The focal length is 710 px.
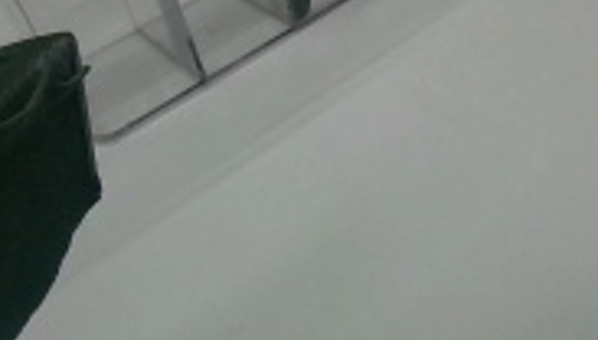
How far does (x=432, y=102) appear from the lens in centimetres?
22.5

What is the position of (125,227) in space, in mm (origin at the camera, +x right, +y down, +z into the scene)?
(-50, 16, 216)

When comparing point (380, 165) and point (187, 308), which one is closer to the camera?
point (187, 308)

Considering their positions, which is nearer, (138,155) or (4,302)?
(4,302)

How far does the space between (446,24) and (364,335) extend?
12.9cm

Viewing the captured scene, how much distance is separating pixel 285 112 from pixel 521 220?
0.291 feet

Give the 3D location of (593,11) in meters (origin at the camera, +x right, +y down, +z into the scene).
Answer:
(0.105, -0.056, 0.241)

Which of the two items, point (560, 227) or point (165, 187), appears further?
point (165, 187)

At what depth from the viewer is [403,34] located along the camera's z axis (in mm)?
255

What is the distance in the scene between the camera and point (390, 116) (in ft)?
0.740

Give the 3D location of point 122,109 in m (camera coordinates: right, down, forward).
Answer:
(-0.058, -0.021, 0.242)

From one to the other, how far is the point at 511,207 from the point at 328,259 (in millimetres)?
51

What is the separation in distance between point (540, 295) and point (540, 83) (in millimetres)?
80

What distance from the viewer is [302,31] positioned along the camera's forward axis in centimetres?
27.2

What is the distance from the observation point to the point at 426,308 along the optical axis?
17.3cm

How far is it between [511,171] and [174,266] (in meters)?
0.097

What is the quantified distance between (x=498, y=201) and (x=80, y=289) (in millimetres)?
117

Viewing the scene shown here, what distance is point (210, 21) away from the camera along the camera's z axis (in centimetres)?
24.6

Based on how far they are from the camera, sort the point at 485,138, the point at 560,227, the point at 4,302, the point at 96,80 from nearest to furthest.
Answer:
the point at 4,302, the point at 560,227, the point at 485,138, the point at 96,80

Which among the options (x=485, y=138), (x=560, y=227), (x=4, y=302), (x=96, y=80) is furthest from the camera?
(x=96, y=80)

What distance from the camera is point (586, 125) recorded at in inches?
7.99

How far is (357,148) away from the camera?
0.713 feet

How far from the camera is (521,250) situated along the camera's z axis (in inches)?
7.03
